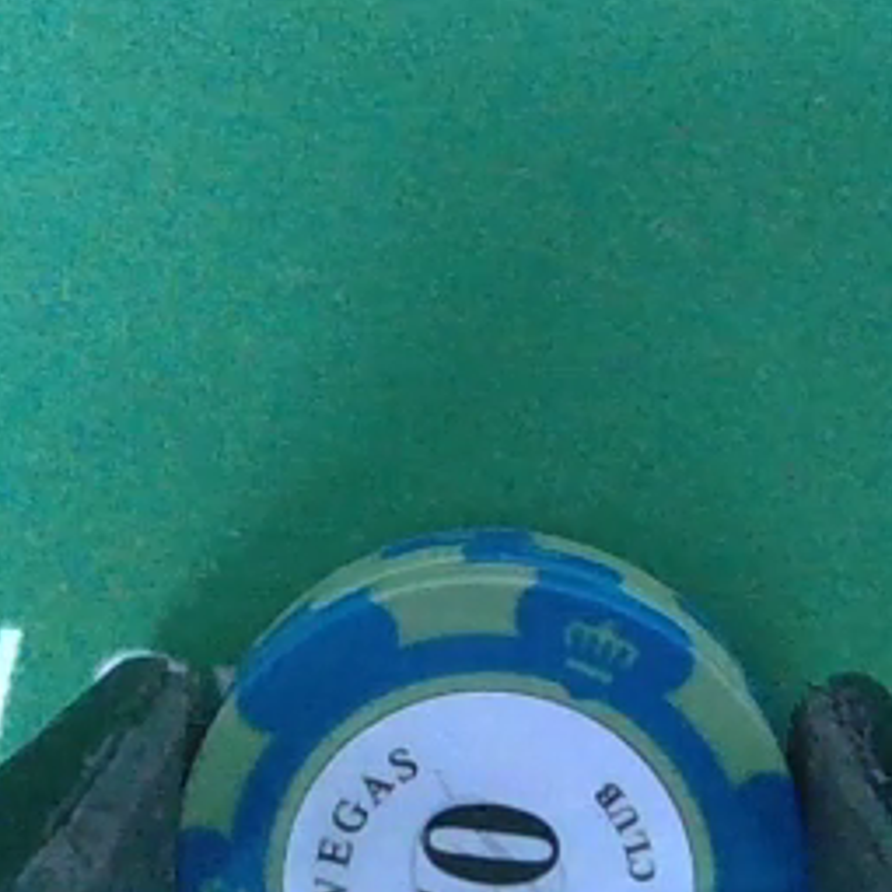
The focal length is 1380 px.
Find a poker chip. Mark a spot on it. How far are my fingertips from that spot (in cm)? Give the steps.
Where the fingertips would meet: at (503, 749), depth ≈ 9.5 cm
Poker chip: at (491, 862), depth ≈ 8.3 cm
Forward = object depth - fingertip depth = 8.3 - 9.5 = -1.2 cm
Right of the fingertips ≈ -0.1 cm
Down from the fingertips ≈ 0.3 cm
Distance = √(forward² + right² + down²) = √((-1.2)² + (-0.1)² + 0.3²) = 1.2 cm
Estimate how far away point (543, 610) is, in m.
0.08
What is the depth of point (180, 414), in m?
0.09
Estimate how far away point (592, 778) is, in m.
0.08
